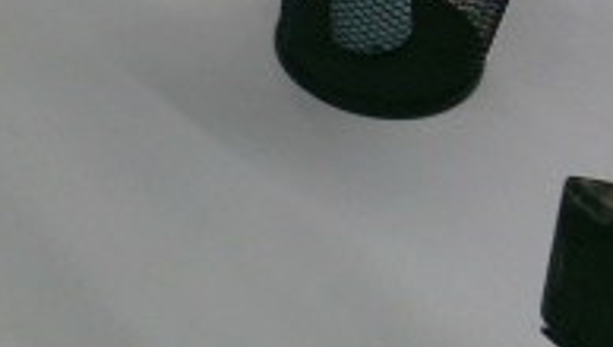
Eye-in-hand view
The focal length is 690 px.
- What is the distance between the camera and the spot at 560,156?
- The camera is 26.2 centimeters from the spot at 560,156.
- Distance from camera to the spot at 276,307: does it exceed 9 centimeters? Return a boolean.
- true
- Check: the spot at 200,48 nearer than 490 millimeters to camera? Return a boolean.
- true
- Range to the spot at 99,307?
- Roughly 19.6 centimeters.
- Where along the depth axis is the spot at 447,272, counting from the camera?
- That's 22.2 centimeters.
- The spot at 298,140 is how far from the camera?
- The camera is 25.1 centimeters from the spot at 298,140.
